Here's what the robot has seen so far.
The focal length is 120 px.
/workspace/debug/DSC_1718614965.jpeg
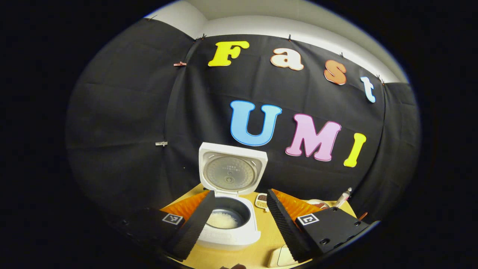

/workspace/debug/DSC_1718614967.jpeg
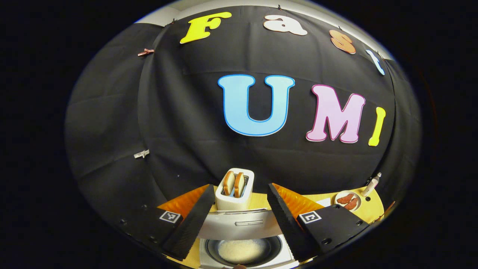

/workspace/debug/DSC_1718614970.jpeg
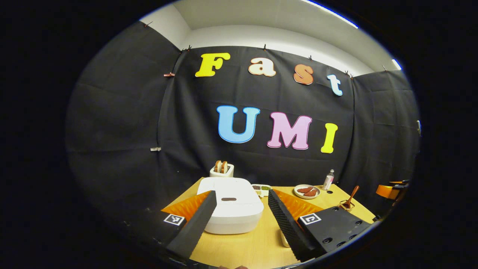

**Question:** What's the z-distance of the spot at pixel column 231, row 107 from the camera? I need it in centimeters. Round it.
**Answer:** That's 91 cm.

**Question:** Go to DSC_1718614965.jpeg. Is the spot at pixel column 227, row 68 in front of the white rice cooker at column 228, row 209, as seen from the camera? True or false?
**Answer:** False

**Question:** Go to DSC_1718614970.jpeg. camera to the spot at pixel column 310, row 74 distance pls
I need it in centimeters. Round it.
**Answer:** I'd say 80 cm.

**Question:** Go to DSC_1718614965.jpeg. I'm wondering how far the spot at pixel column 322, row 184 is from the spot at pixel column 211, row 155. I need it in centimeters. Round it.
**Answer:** They're about 81 cm apart.

